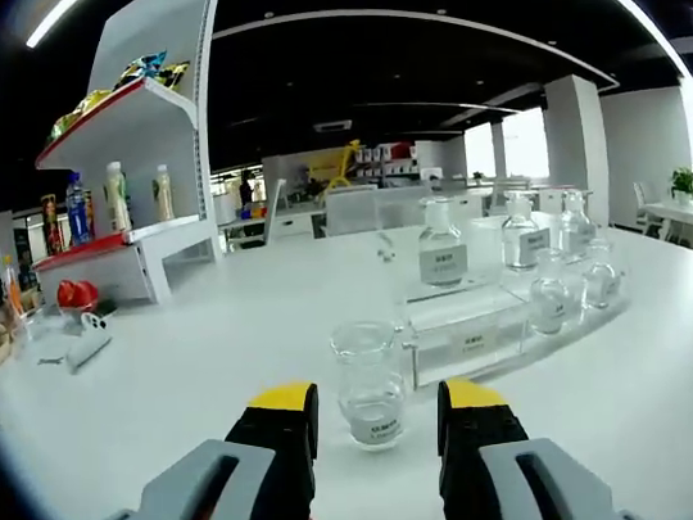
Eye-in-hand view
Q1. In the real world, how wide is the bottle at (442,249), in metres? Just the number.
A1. 0.043

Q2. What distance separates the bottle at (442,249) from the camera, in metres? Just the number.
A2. 0.248

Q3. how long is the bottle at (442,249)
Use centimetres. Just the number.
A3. 8.6

